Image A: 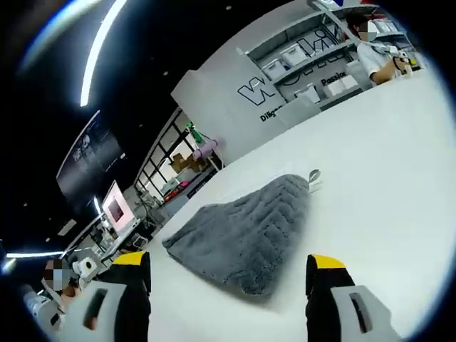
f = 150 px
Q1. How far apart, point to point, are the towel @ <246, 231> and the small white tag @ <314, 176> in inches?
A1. 6.0 inches

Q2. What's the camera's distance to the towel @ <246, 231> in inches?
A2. 7.7 inches

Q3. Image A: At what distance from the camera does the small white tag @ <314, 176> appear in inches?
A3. 9.1 inches

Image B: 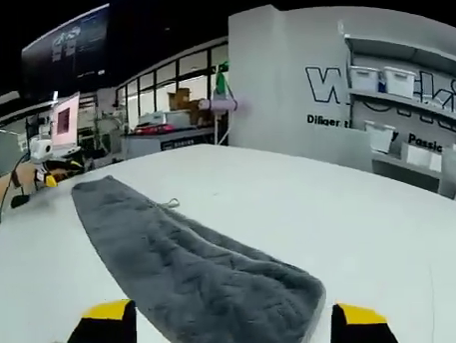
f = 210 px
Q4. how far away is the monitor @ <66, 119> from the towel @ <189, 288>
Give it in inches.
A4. 38.9 inches

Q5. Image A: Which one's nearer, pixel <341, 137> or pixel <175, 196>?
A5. pixel <341, 137>

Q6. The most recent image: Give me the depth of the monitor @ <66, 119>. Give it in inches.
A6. 29.8 inches

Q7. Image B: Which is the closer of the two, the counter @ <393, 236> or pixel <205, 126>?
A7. the counter @ <393, 236>

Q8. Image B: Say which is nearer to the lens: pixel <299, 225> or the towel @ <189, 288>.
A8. the towel @ <189, 288>

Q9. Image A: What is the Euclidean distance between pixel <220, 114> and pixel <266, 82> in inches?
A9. 41.5 inches

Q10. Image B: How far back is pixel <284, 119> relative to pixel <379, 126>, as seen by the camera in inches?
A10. 42.1 inches

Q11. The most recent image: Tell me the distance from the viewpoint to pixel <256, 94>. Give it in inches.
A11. 108.4 inches

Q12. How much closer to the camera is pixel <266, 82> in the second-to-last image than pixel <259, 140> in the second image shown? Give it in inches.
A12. 33.2 inches

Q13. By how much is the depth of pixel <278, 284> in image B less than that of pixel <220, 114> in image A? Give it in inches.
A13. 94.8 inches

